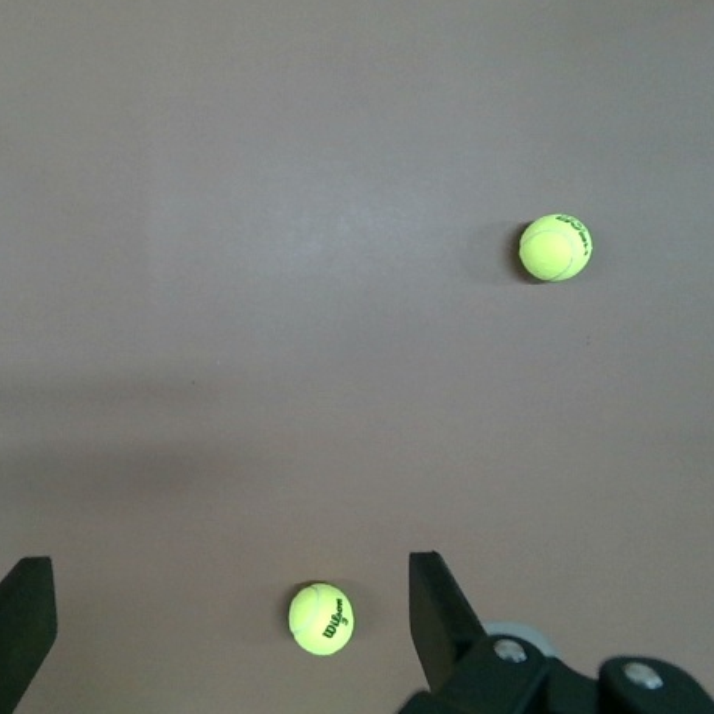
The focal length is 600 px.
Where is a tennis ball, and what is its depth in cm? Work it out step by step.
Location: (324, 615)
Endpoints: (288, 619), (353, 619)
Apparent span = 353 - 288 = 65 px
Real span ≈ 6.7 cm
Depth = focal length × real span / apparent span = 600 × 6.7 / 65 = 61.8 cm
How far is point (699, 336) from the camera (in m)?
0.653
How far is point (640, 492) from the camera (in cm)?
66.8
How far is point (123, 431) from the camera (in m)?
0.638
